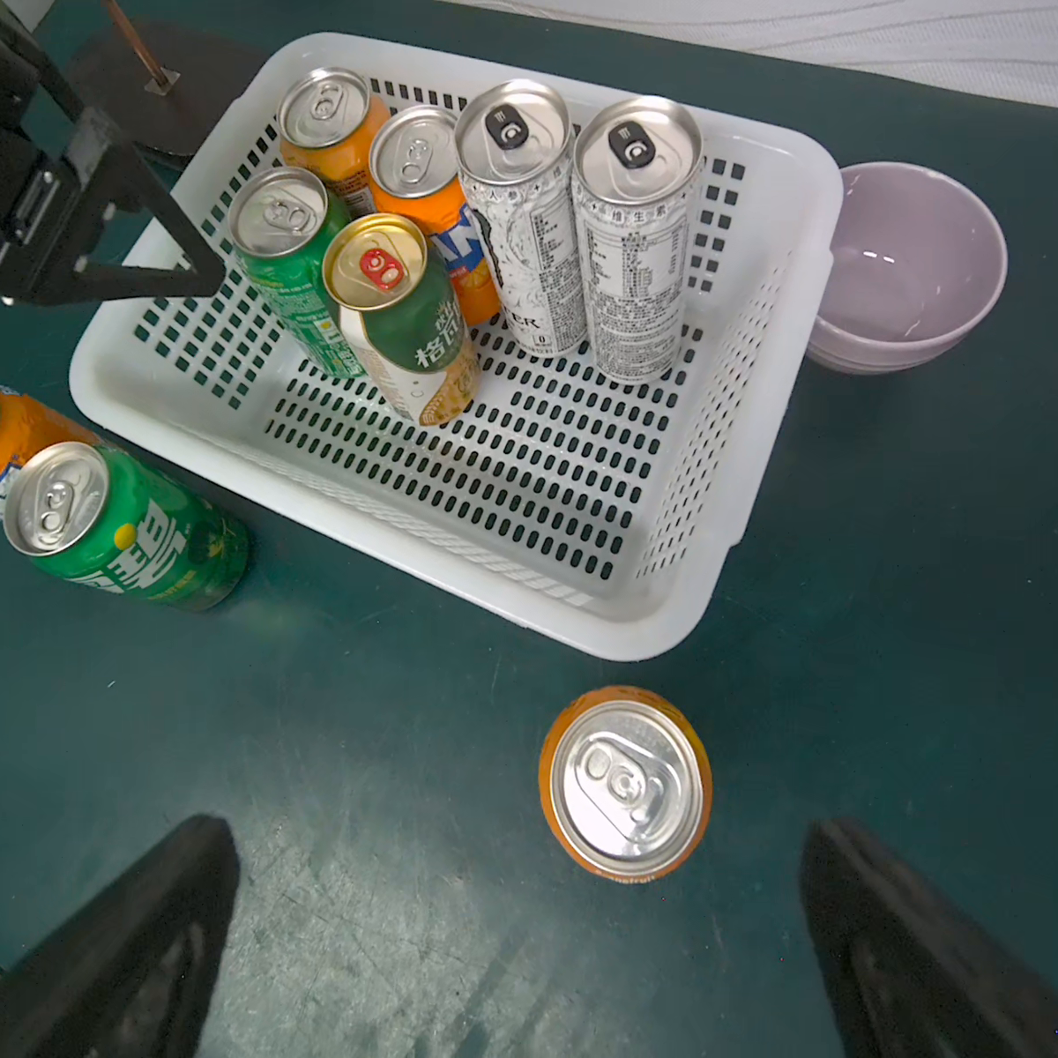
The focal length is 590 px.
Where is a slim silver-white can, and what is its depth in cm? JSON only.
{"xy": [638, 145], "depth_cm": 25.5}
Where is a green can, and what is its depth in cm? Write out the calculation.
Pixel: (103, 519)
Opposite edges: (110, 592), (144, 466)
Span in the image = √((144 − 110)² + (592 − 466)²) = 131 px
True span ≈ 6.3 cm
Depth = focal length × true span / span in the image = 590 × 6.3 / 131 = 28.4 cm
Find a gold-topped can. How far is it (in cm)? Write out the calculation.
Pixel: (385, 270)
Opposite edges: (347, 340), (457, 301)
Span in the image = √((457 − 347)² + (340 − 301)²) = 117 px
True span ≈ 6.0 cm
Depth = focal length × true span / span in the image = 590 × 6.0 / 117 = 30.3 cm
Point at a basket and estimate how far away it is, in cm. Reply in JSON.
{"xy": [568, 504], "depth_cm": 37.0}
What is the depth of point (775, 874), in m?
0.300
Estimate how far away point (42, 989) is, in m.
0.060
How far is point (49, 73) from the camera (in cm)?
20.3
